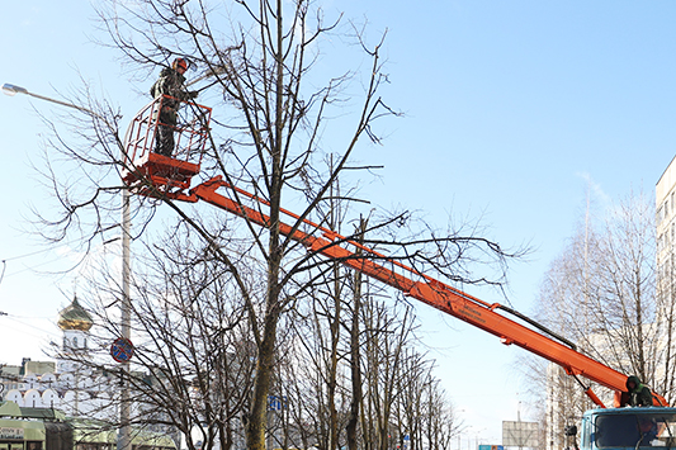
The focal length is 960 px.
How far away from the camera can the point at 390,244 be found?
43.0 feet

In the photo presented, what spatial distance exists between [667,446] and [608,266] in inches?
800

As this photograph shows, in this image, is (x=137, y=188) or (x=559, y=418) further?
(x=559, y=418)

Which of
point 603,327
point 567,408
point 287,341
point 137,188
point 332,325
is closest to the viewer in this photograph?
point 137,188

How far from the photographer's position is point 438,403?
57.7 m

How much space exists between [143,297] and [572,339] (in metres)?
26.5

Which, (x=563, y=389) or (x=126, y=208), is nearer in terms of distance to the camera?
(x=126, y=208)

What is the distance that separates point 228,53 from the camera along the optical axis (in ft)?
44.3

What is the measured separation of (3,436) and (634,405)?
11.8m

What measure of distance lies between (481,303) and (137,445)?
1240 centimetres

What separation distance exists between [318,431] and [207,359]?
15.2 m

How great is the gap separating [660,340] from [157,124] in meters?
27.9

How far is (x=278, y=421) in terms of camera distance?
34014 millimetres

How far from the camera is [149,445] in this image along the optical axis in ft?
91.2

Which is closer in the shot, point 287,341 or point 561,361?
point 561,361

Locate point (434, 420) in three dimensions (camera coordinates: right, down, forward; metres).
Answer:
(5.70, 11.56, 56.83)

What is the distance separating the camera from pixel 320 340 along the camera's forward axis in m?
24.6

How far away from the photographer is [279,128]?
43.9ft

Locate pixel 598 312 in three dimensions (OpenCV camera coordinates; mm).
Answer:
(9433, 3184, 35144)

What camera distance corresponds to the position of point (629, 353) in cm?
3307

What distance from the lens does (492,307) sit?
18269mm

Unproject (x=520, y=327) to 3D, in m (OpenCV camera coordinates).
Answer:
(3.48, 1.96, 18.42)

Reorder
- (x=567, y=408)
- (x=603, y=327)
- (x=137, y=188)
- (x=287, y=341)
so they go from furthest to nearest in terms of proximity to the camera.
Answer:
(x=567, y=408) > (x=603, y=327) > (x=287, y=341) > (x=137, y=188)
